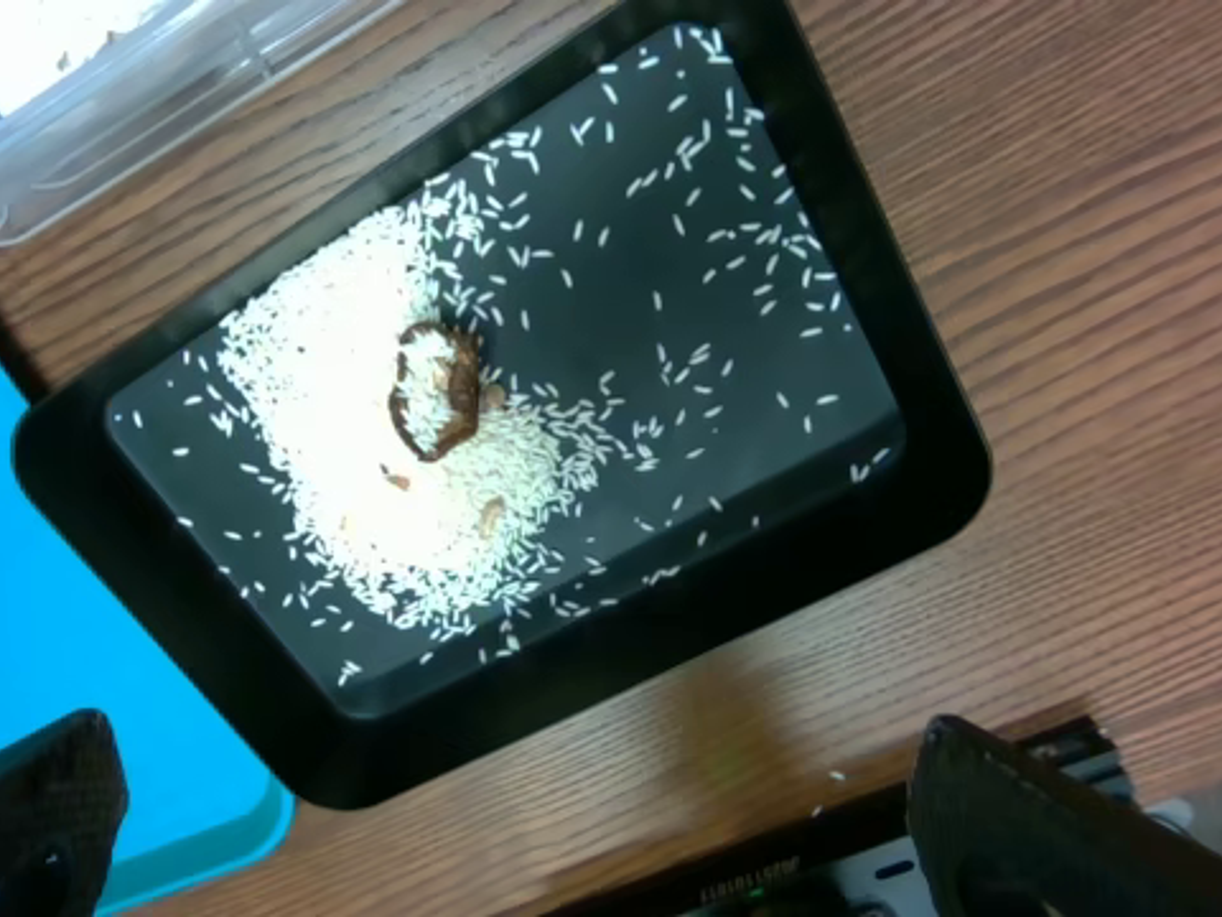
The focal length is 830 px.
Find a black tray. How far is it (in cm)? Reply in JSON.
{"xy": [810, 531], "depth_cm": 29.6}
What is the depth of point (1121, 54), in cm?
24.3
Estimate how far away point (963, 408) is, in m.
0.245
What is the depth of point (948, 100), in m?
0.250
